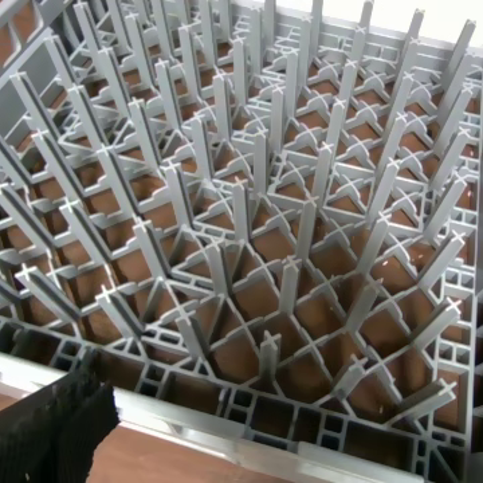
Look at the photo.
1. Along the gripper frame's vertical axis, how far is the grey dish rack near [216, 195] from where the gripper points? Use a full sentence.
The TCP, moving up or down in the gripper frame to center on the grey dish rack near [216, 195], needs to go 2.6 inches down.
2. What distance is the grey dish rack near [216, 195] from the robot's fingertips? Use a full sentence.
The gap between the jaw tips and the grey dish rack near [216, 195] is about 12.6 inches.
